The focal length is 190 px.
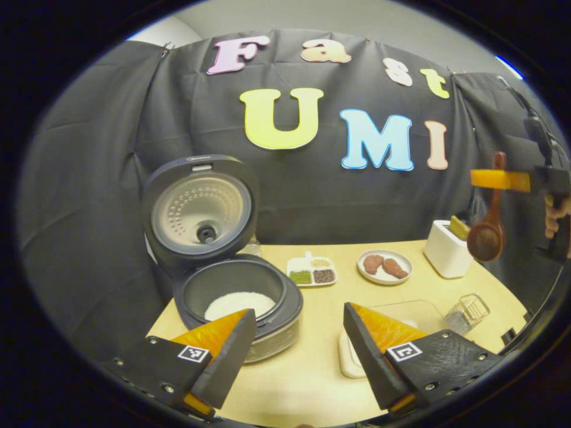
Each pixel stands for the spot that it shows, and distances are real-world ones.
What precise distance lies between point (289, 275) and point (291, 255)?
0.478ft

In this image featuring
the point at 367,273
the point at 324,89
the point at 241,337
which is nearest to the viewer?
the point at 241,337

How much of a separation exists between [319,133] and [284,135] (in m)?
0.14

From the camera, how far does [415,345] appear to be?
0.06 meters

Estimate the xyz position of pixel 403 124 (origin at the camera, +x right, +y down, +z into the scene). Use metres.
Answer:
(0.538, -0.484, 0.669)

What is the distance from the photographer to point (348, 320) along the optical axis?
0.12 meters

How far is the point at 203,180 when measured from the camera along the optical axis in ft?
1.07

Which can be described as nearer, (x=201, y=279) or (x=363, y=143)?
(x=201, y=279)

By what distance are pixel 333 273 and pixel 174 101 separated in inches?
43.96

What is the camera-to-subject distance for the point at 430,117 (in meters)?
0.63

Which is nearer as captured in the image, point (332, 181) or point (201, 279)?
point (201, 279)

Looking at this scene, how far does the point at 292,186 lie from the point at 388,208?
1.531 ft

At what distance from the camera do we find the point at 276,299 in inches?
15.87

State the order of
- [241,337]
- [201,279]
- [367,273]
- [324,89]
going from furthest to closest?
[324,89], [367,273], [201,279], [241,337]

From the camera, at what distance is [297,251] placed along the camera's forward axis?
31.23 inches

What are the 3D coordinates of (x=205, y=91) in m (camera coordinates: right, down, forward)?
(-0.388, -0.650, 0.658)

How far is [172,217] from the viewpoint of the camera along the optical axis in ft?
1.11

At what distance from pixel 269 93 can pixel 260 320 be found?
2.931 ft

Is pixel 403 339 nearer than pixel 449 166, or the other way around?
pixel 403 339

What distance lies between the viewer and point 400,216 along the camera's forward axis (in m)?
0.82

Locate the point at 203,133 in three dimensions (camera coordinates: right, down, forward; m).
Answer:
(-0.364, -0.401, 0.713)

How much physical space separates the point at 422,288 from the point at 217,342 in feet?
2.23

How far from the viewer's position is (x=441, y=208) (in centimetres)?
77.8
